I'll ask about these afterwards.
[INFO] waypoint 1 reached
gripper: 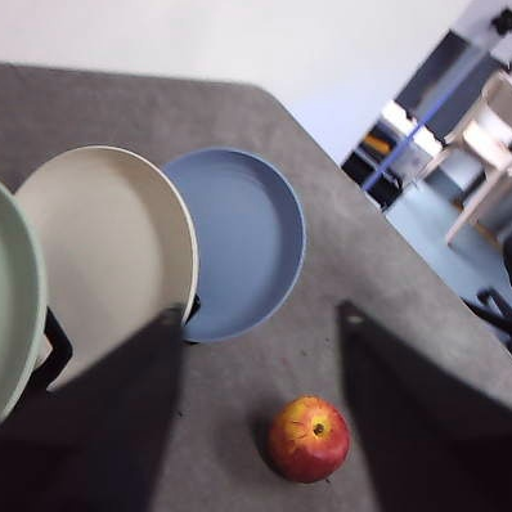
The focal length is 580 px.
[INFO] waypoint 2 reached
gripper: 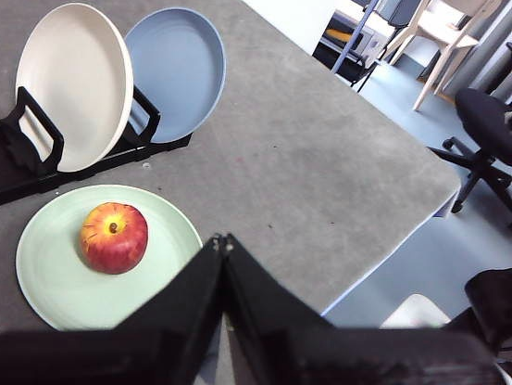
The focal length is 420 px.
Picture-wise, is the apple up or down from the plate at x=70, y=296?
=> Up.
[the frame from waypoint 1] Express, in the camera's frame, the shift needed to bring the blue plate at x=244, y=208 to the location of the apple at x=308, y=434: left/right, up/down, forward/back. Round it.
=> Right: 0.06 m, down: 0.20 m, back: 0.07 m.
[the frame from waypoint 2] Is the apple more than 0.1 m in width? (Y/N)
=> N.
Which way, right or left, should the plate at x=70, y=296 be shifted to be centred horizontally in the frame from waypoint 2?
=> Right.
